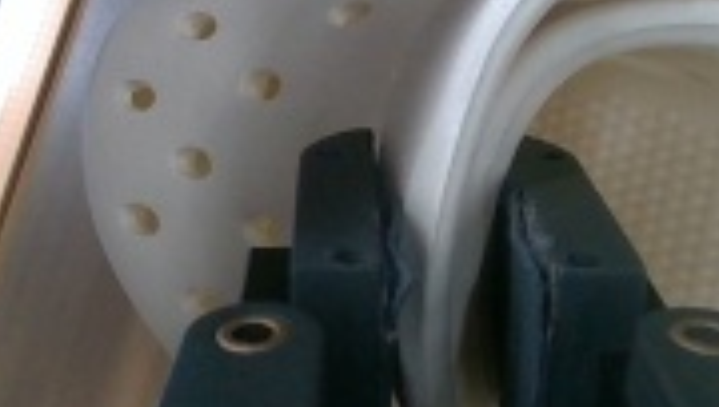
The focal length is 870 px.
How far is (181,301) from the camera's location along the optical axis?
0.157m

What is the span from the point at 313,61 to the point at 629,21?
2.33 inches

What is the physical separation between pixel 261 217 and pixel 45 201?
0.720 feet

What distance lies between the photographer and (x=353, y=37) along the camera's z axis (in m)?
0.153

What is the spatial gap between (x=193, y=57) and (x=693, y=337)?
0.111 meters

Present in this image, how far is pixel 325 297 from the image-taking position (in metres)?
0.086

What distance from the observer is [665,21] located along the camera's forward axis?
113mm

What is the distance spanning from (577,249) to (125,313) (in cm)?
24.7

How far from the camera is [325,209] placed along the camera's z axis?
0.098 metres

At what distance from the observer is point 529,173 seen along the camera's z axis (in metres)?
0.108

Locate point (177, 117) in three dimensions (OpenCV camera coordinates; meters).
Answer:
(-0.033, -0.016, 0.161)

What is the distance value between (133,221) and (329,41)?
49mm

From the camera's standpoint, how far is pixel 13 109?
0.364m

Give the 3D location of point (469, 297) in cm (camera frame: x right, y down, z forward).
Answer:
(1.3, 1.1, 10.2)

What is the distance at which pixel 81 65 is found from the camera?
34.8 centimetres

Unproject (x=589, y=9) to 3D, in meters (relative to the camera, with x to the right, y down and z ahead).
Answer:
(0.030, -0.025, 0.113)

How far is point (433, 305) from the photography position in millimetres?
98

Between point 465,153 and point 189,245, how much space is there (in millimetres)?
72
